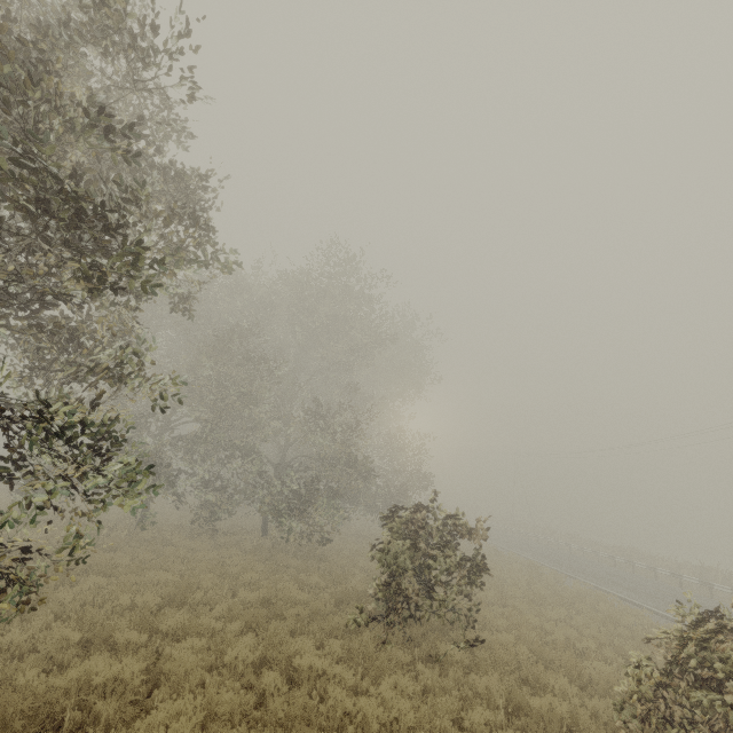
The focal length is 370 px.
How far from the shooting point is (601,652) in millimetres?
10383

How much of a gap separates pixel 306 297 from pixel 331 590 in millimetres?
14593

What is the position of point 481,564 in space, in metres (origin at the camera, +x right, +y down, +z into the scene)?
(3.11, 5.34, 9.90)

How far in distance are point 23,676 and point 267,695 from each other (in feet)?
12.7

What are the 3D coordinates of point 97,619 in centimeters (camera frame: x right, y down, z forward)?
(-572, 538, 780)

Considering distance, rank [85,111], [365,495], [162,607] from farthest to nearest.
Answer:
[365,495] → [162,607] → [85,111]

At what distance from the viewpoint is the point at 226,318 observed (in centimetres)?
2075

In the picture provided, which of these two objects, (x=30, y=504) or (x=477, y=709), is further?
(x=477, y=709)

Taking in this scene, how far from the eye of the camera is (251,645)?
7.74 meters

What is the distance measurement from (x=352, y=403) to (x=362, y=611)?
698 inches

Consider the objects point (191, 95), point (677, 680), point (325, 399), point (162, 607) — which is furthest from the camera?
point (325, 399)

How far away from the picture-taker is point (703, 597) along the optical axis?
21.1 meters

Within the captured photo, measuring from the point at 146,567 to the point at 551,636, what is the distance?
13233 millimetres

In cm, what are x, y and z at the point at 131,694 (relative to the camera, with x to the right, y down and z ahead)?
(-377, 526, 588)

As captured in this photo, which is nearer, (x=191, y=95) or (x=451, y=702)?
(x=191, y=95)

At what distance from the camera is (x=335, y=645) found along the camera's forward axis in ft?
25.7

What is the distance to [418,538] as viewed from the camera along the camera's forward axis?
10.2 m

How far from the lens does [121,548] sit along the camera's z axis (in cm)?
1402

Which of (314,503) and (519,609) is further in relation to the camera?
(314,503)

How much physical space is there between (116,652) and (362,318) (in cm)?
1652

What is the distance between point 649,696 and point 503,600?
28.7 ft

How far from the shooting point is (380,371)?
29562 millimetres
